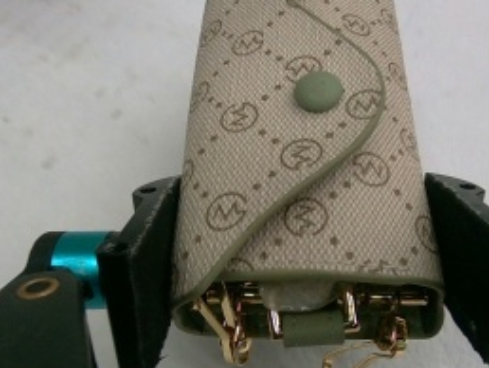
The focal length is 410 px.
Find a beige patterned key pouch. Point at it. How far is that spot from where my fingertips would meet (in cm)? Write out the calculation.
Where the fingertips would meet: at (302, 251), depth ≈ 11.2 cm
Beige patterned key pouch: at (302, 224), depth ≈ 8.8 cm
Ahead = object depth - fingertip depth = 8.8 - 11.2 = -2.4 cm
Right of the fingertips ≈ -0.2 cm
Down from the fingertips ≈ -0.7 cm
Distance = √(ahead² + right² + down²) = √((-2.4)² + (-0.2)² + (-0.7)²) = 2.5 cm
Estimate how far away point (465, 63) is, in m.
0.180
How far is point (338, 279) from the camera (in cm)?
8.5
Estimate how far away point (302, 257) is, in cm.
8.5
